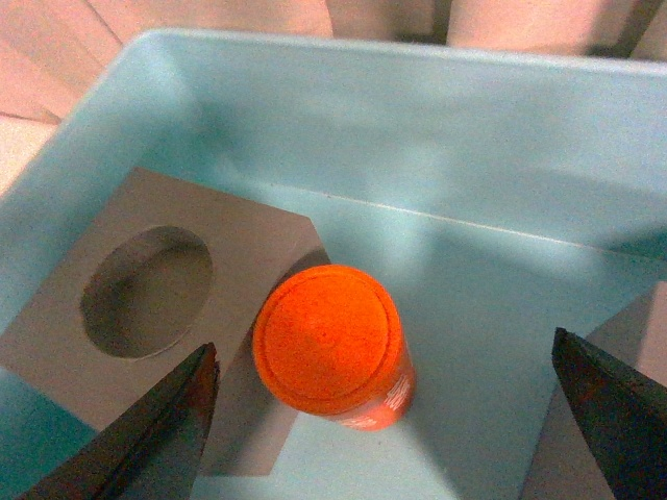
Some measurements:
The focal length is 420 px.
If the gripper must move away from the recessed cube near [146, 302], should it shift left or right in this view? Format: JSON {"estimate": "right"}
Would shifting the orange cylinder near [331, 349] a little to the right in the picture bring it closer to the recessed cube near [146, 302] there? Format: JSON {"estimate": "no"}
